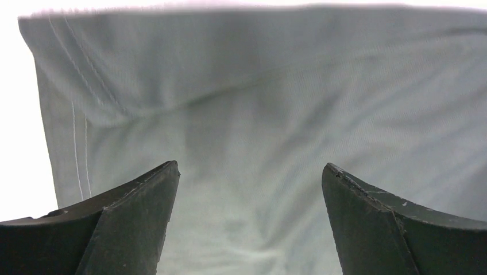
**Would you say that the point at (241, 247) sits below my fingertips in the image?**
Yes.

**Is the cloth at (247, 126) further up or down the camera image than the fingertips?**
The cloth at (247, 126) is further up in the camera image.

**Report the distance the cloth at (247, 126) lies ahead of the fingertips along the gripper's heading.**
35mm or so.

